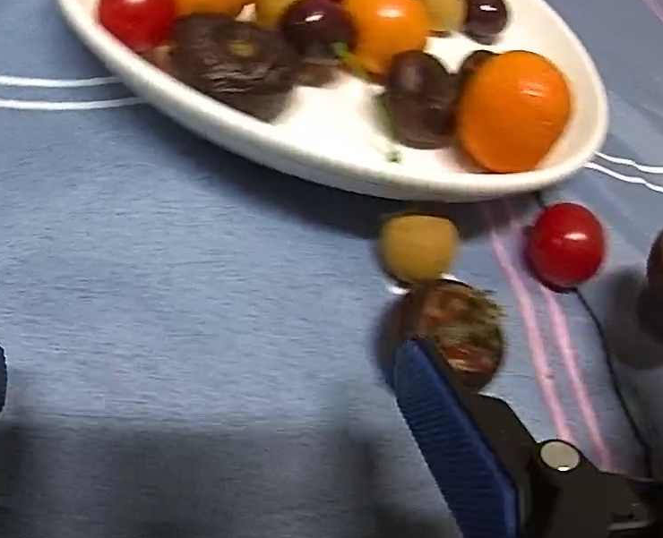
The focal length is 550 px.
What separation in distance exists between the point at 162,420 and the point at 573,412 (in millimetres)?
130

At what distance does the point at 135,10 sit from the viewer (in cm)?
15.2

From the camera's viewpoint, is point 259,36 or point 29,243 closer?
point 29,243

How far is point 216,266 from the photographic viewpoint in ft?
0.51

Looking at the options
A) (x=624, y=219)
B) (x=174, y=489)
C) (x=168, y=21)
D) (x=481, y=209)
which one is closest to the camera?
(x=174, y=489)

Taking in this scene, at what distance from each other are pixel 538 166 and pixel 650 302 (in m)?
0.06

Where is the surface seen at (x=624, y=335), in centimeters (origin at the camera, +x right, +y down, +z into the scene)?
(11.7, 2.9, 19.4)

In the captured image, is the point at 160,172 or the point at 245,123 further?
the point at 160,172

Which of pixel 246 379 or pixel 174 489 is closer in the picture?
pixel 174 489

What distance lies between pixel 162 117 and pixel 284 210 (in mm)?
55

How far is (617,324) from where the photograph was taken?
196 mm

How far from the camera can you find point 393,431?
0.15 metres

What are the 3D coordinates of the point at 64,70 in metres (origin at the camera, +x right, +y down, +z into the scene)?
(-0.098, -0.074, 0.179)

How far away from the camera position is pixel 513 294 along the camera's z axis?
187 mm

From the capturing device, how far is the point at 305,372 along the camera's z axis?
0.485 feet

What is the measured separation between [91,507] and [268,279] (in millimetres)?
79

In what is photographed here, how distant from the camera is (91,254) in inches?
5.68

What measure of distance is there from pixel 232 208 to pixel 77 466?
0.293 ft

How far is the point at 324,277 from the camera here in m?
0.17

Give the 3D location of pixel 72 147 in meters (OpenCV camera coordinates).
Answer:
(-0.083, -0.039, 0.161)

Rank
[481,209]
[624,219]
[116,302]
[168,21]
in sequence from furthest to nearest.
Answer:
[624,219]
[481,209]
[168,21]
[116,302]

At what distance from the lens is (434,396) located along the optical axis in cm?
10.4

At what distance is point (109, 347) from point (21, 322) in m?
0.03
